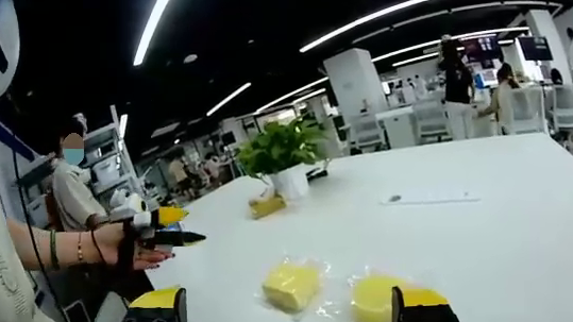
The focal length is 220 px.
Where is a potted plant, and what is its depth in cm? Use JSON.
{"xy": [279, 152], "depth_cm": 80.8}
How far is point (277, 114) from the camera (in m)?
5.553
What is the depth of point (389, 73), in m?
5.317
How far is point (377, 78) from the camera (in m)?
5.152
